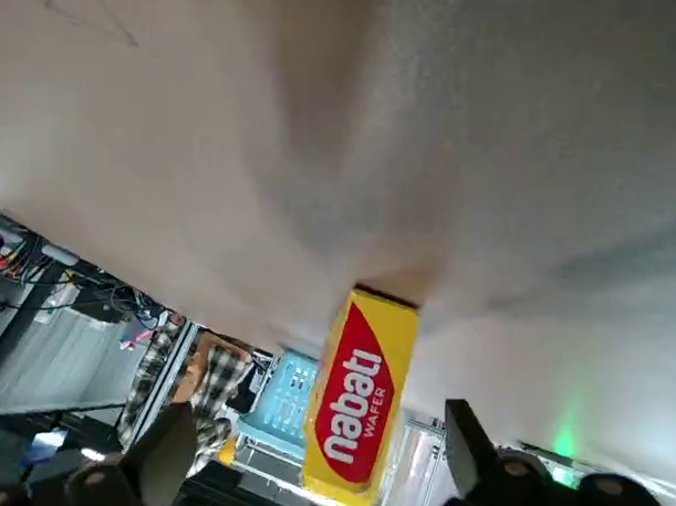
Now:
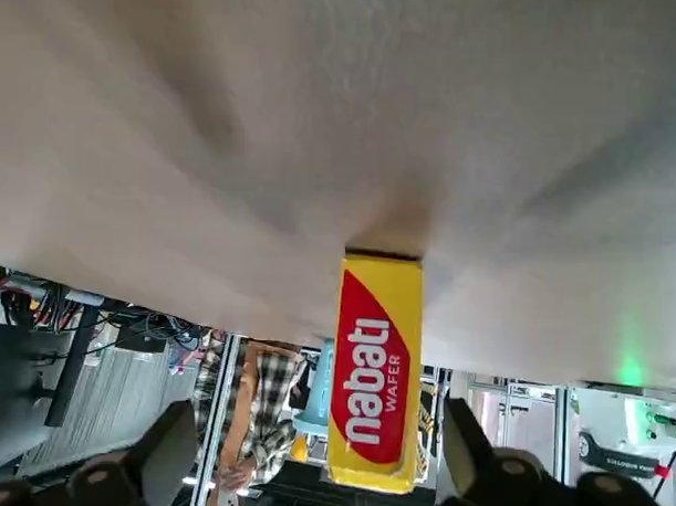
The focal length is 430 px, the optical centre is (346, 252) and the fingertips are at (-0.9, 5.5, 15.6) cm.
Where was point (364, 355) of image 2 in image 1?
[354, 382]
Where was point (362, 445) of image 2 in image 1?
[337, 462]
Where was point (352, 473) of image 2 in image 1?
[321, 484]
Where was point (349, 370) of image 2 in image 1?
[338, 393]
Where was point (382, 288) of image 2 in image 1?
[382, 327]
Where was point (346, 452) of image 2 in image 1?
[321, 465]
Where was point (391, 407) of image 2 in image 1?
[369, 433]
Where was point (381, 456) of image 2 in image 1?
[351, 475]
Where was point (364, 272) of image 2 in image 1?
[369, 309]
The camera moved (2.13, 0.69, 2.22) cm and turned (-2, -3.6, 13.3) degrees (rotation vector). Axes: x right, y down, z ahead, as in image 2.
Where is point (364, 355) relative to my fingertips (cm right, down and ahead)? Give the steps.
Match in image 1: (354, 382)
Lens distortion: small
Corrected for the turn = (354, 382) rotated by (2, 3.6, -13.3) degrees = (409, 358)
Parallax in x = 409 − 364 = 45 px
Pixels from centre = 409 − 346 = 63 px
Depth = (focal length × move right − pixels from centre × move ahead) / parallax = (430 × 2.13 − 63 × 2.22) / 45 = (915.9 − 139.86) / 45 = 776.04 / 45 = 17.2 cm
Right of the camera = (x − centre x) × depth / focal length = (364 − 346) × 17.2 / 430 = 0.7 cm
Down from the camera = (y − centre y) × depth / focal length = (355 − 252) × 17.2 / 430 = 4.1 cm
Offset = (right, down, depth) − fingertips = (0.7, 4.1, 17.2) − (-0.9, 5.5, 15.6) = (1.6, -1.4, 1.6) cm
Is that point where the fingertips would close? no
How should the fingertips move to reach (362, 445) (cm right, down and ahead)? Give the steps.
Match in image 1: (337, 462)
Lens distortion: small
Corrected for the turn = (337, 462) rotated by (2, 3.6, -13.3) degrees = (410, 438)
Parallax in x = 410 − 362 = 48 px
Pixels from centre = 410 − 346 = 64 px
Depth = (focal length × move right − pixels from centre × move ahead) / parallax = (430 × 2.13 − 64 × 2.22) / 48 = (915.9 − 142.08) / 48 = 773.82 / 48 = 16.1 cm
Right of the camera = (x − centre x) × depth / focal length = (362 − 346) × 16.1 / 430 = 0.6 cm
Down from the camera = (y − centre y) × depth / focal length = (445 − 252) × 16.1 / 430 = 7.2 cm
Offset = (right, down, depth) − fingertips = (0.6, 7.2, 16.1) − (-0.9, 5.5, 15.6) = (1.5, 1.7, 0.5) cm
Is that point where the fingertips would close? no
